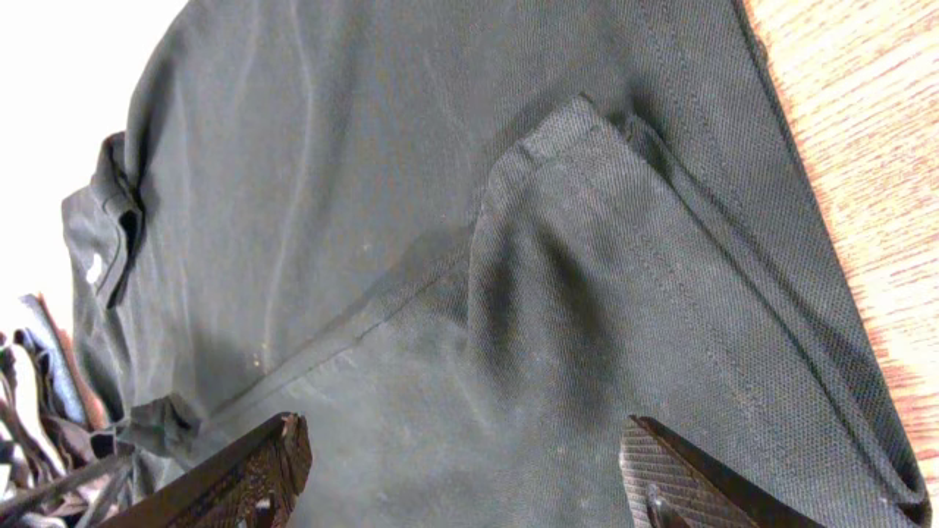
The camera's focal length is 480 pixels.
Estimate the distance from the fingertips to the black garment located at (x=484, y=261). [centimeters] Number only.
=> 9.4
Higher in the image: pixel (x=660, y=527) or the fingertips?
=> the fingertips
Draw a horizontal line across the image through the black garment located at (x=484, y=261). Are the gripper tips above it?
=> no
